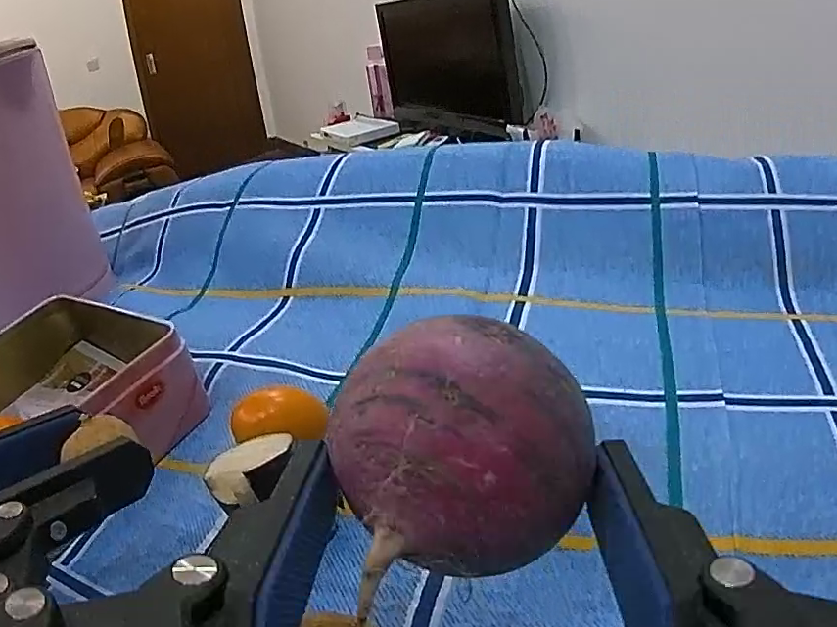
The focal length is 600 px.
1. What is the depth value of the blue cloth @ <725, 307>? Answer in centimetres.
roughly 30.8cm
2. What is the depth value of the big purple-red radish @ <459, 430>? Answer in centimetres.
roughly 9.5cm
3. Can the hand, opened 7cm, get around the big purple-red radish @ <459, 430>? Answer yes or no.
yes
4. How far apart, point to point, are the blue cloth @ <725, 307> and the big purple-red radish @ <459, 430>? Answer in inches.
roughly 10.2in
